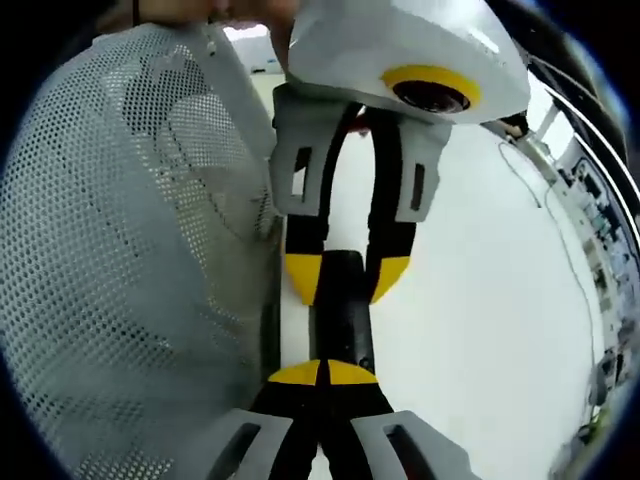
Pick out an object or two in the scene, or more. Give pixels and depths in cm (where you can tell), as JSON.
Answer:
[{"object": "thin cable", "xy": [560, 230]}, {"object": "remote", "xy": [343, 305], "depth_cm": 14.2}, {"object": "table", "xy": [480, 300], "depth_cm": 17.0}]

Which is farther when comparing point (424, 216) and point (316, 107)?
point (424, 216)

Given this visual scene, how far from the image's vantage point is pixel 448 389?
0.414ft

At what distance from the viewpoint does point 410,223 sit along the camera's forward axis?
114mm

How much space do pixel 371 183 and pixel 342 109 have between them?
159 mm

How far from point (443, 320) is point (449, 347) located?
25 mm

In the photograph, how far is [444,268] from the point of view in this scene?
18.3 centimetres

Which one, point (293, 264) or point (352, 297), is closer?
point (293, 264)

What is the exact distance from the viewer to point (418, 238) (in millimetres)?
197

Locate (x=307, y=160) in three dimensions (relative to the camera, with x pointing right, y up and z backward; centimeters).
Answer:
(-0.6, 4.7, -9.4)

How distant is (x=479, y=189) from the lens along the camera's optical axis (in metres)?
0.272

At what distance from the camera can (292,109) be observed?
0.249ft

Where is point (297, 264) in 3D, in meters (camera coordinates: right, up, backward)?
(-0.013, -0.004, -0.123)

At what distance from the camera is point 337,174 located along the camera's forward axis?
0.227 meters

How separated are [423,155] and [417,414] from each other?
0.177m

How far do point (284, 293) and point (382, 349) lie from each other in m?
0.085

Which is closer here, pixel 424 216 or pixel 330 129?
pixel 330 129

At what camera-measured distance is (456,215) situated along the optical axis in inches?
8.87
